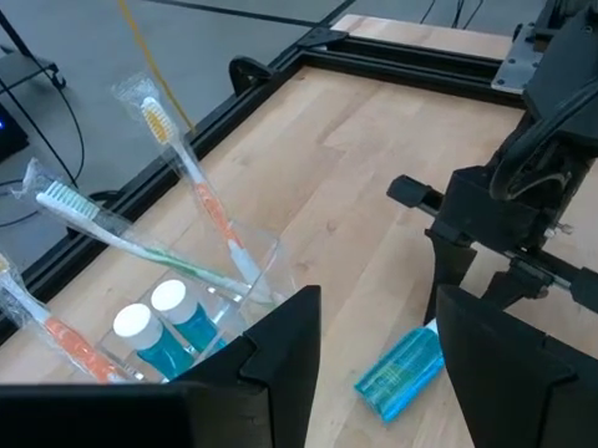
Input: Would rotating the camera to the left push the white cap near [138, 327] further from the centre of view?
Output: no
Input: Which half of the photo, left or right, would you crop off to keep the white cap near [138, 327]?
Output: right
